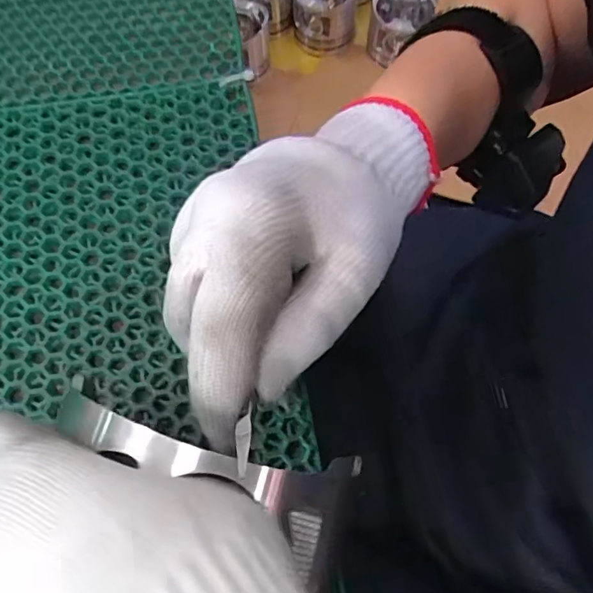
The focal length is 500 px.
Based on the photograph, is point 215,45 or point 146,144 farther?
point 215,45

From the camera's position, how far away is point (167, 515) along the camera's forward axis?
0.355 ft

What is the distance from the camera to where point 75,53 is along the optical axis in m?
0.351

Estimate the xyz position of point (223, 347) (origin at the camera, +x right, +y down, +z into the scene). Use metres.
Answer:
(-0.021, 0.015, 0.144)

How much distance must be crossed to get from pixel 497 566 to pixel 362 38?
0.913 metres

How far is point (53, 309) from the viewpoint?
0.274 metres

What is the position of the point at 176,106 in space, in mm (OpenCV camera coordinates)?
(-76, -118, 331)

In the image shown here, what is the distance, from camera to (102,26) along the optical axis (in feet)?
1.191

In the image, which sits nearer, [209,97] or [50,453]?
[50,453]

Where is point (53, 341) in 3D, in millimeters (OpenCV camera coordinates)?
(-129, 26, 267)

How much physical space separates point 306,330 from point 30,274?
195mm

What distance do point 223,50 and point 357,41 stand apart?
0.698 metres

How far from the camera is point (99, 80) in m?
0.341

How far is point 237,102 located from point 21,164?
13.6 centimetres

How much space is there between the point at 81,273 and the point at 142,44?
0.568ft

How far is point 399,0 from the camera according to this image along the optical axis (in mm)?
925

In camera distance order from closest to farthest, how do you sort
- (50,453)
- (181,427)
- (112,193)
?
(50,453)
(181,427)
(112,193)

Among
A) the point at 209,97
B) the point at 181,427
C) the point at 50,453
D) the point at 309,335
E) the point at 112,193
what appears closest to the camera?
the point at 50,453

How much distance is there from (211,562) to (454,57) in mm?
258

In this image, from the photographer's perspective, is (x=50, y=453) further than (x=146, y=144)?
No

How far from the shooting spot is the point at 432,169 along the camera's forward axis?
0.731ft

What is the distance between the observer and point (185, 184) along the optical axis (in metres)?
0.307

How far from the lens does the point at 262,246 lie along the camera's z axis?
0.494ft
